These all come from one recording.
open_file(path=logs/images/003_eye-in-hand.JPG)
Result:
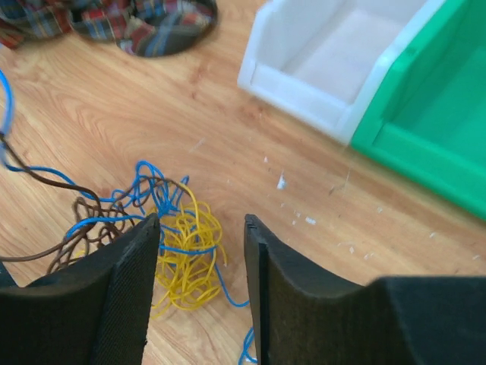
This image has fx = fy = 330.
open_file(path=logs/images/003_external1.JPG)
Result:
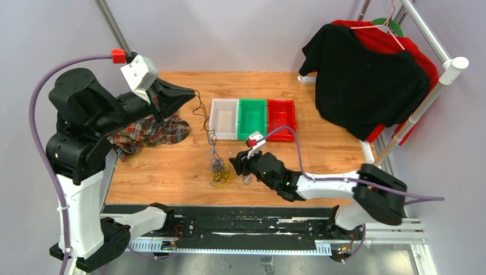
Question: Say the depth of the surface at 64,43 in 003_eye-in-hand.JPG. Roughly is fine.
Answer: 44 cm

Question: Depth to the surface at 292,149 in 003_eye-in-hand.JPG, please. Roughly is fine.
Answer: 31 cm

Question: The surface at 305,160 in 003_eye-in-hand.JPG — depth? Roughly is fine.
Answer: 30 cm

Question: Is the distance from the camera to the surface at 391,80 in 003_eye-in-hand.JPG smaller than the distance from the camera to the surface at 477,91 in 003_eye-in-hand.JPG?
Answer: yes

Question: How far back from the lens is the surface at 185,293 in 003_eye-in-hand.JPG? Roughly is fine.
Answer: 26 cm

